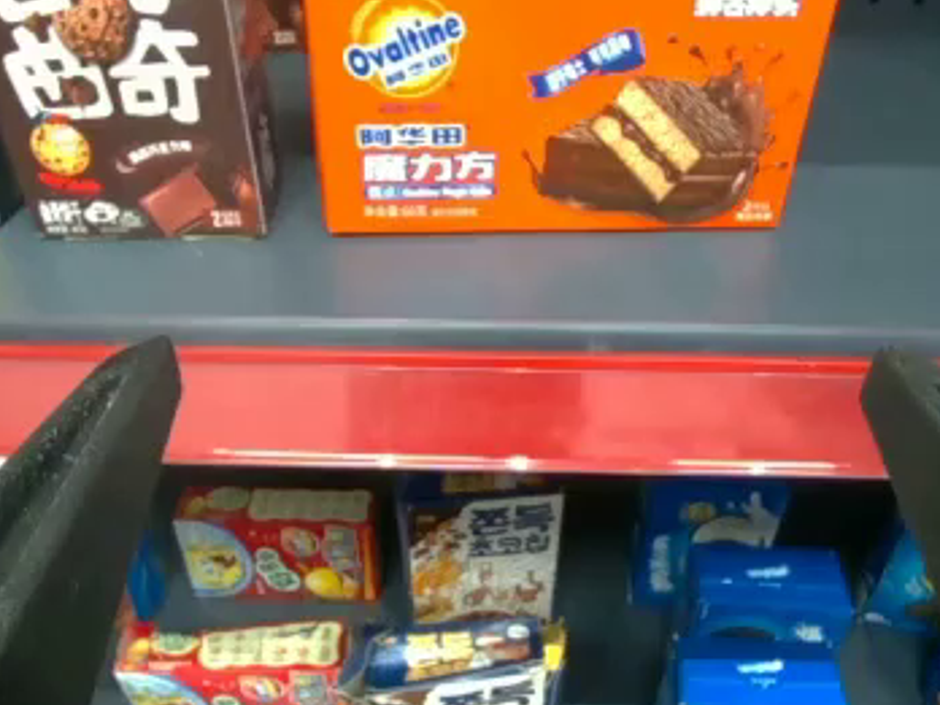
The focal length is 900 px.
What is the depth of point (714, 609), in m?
0.553
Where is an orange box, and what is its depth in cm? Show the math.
Pixel: (563, 68)
Endpoints: (311, 78), (817, 78)
Size in pixels = 817 − 311 = 506 px
Physical size ≈ 17.1 cm
Depth = focal length × physical size ÷ size in pixels = 900 × 17.1 ÷ 506 = 30.4 cm
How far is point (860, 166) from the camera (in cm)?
38.4
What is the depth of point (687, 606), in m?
0.581
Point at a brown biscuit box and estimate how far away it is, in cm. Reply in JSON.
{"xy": [112, 20], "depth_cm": 28.5}
